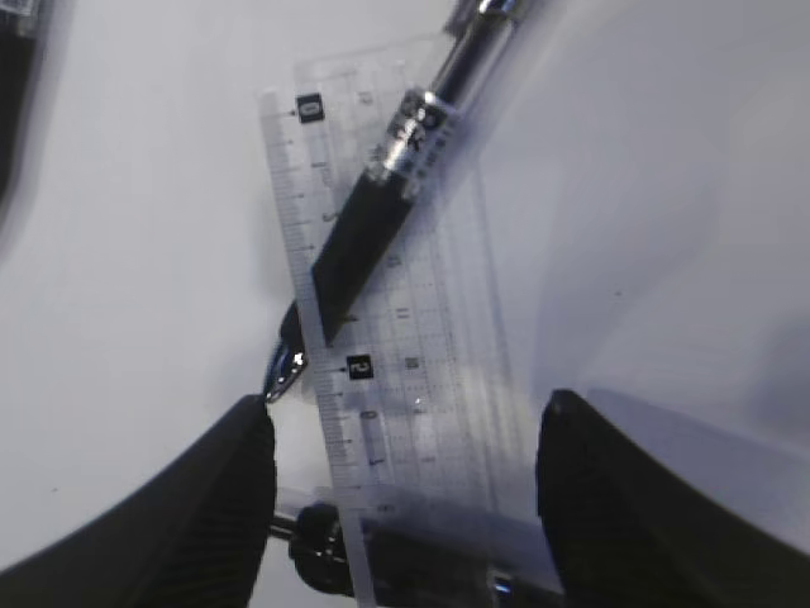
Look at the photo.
> The pen seen at (386, 190), the ruler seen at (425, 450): which is nearer to the fingertips?
The ruler.
